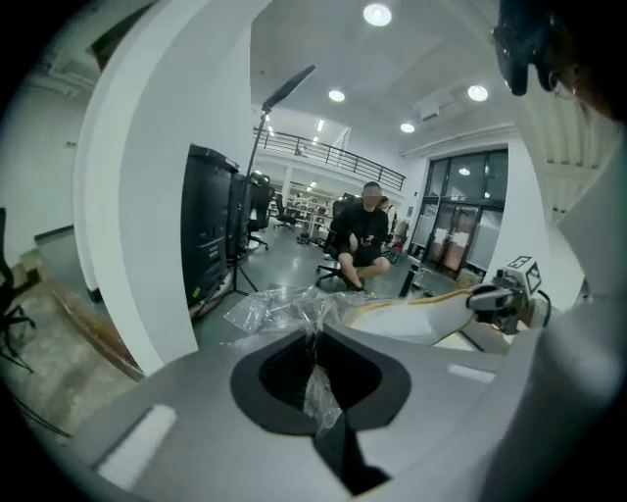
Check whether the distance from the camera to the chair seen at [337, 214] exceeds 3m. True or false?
false
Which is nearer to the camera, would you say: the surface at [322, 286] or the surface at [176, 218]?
the surface at [176, 218]
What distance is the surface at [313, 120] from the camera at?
4.86m
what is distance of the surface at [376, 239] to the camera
1.49m
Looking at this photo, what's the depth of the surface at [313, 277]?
1.86m
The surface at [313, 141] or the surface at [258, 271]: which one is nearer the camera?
the surface at [258, 271]
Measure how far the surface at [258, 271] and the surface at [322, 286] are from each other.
0.78m
